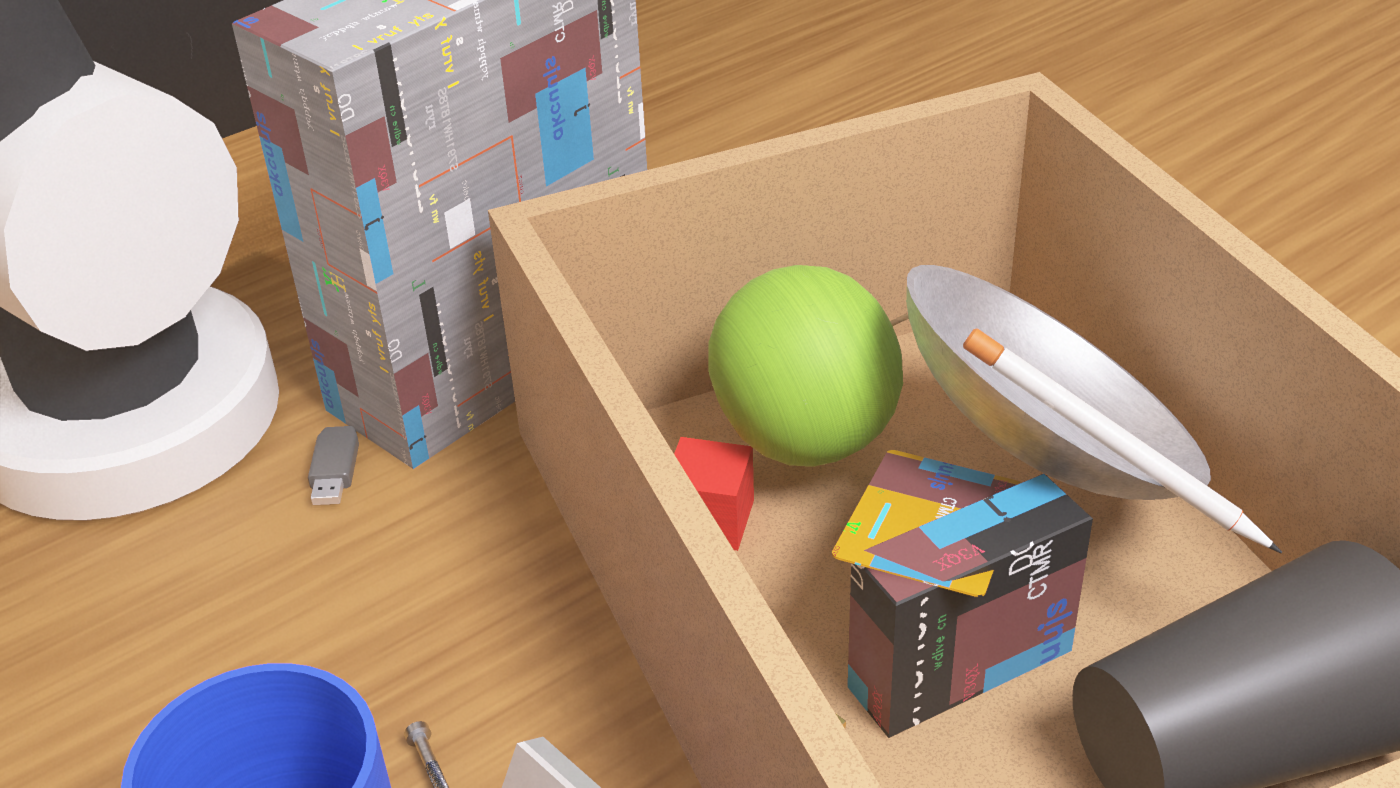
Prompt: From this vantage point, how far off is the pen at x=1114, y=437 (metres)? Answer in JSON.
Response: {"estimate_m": 0.56}

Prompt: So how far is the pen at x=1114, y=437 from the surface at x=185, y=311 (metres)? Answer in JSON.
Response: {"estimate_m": 0.38}

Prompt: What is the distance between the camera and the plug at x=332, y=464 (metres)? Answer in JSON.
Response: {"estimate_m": 0.70}

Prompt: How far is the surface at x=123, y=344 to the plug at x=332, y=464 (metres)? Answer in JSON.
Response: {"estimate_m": 0.10}

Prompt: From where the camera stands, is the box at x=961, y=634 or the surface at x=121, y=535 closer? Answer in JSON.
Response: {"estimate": "box at x=961, y=634"}

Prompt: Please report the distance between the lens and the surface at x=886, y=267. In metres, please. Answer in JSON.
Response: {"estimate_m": 0.74}

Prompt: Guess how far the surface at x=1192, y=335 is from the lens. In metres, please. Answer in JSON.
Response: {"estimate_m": 0.65}

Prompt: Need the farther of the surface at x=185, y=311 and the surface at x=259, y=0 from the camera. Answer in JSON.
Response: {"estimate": "surface at x=259, y=0"}

